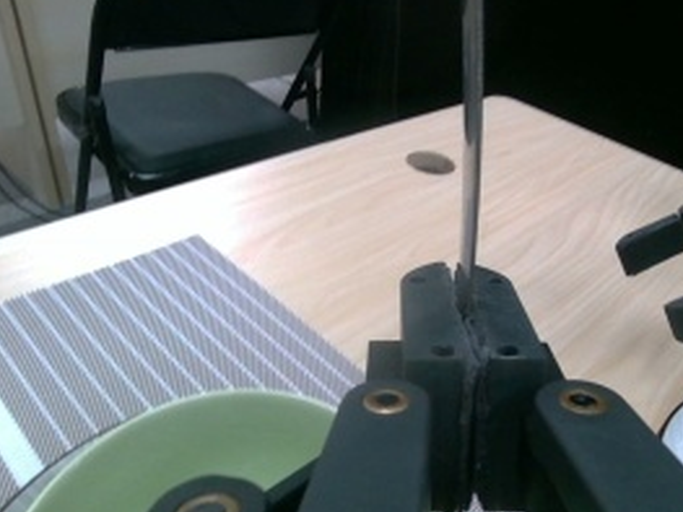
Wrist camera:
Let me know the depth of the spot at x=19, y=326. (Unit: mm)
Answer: roughly 329 millimeters
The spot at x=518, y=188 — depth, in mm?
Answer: roughly 527 millimeters
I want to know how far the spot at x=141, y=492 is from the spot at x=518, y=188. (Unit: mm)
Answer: roughly 435 millimeters
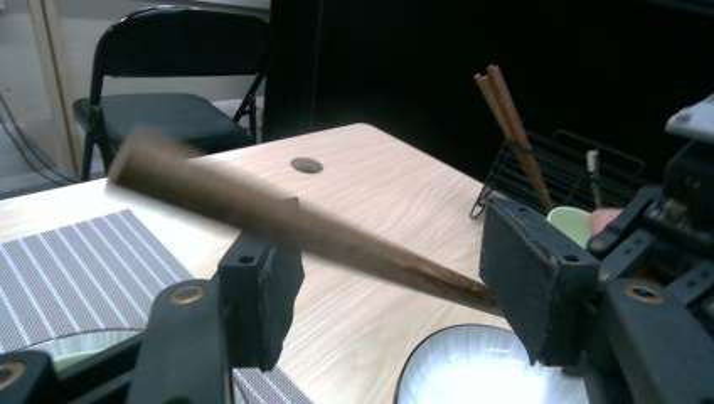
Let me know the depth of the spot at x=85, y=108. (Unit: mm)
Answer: roughly 990 millimeters
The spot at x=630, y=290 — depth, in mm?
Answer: roughly 64 millimeters
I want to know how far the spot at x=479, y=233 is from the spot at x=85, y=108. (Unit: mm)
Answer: roughly 1076 millimeters
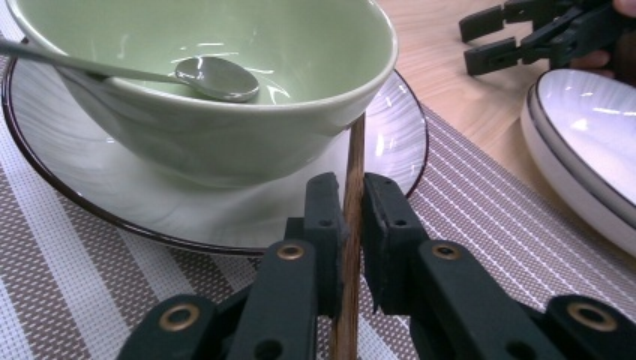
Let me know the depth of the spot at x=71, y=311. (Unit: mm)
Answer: roughly 104 millimeters
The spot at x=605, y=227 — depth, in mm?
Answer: roughly 174 millimeters
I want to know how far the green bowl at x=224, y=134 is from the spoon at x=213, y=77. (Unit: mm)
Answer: roughly 77 millimeters
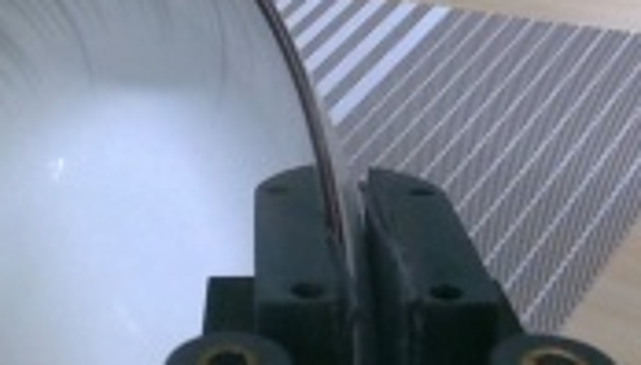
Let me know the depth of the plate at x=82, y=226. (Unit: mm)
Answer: roughly 184 millimeters
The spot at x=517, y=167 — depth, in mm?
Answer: roughly 333 millimeters
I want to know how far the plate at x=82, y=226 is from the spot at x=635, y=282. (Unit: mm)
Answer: roughly 186 millimeters
